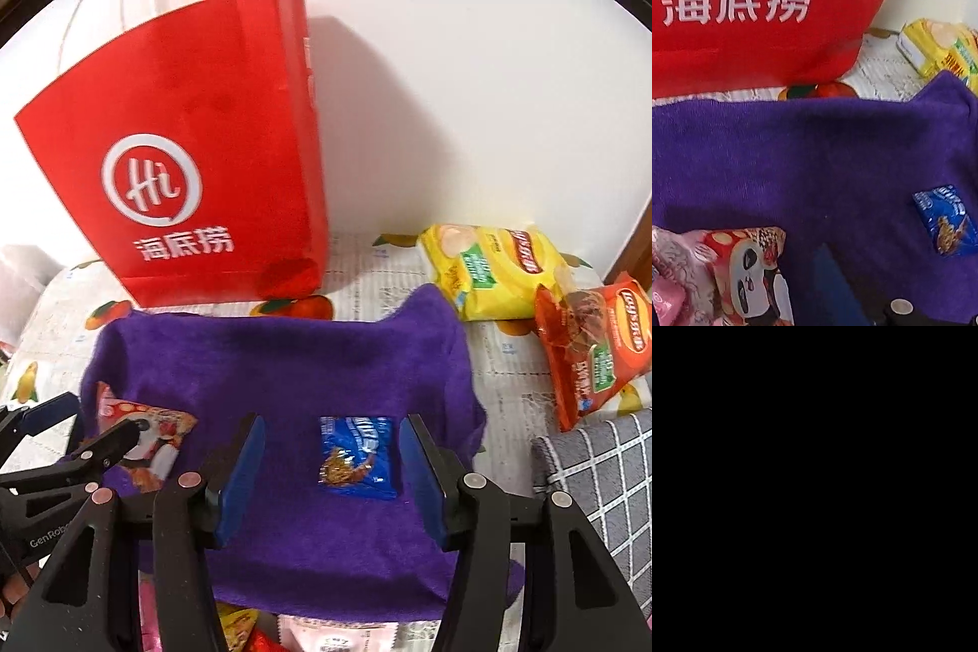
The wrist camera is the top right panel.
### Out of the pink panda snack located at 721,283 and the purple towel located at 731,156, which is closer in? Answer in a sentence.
Between the pink panda snack located at 721,283 and the purple towel located at 731,156, the one that comes first in depth is the pink panda snack.

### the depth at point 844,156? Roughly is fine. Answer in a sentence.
The distance from the camera to point 844,156 comes out to 0.23 m.

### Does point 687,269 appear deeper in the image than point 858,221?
no

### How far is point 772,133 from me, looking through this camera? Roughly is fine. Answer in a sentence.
From where the picture was taken, point 772,133 is about 0.21 m away.

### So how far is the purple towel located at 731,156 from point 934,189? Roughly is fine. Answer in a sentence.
Taking depth into account, the purple towel located at 731,156 and point 934,189 are 0.16 m apart.

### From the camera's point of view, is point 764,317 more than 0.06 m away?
yes

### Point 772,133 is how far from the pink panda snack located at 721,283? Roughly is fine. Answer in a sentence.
The Euclidean distance from the pink panda snack located at 721,283 to point 772,133 measures 0.11 m.

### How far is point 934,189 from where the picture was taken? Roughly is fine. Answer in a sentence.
The distance from the camera to point 934,189 is 0.24 m.

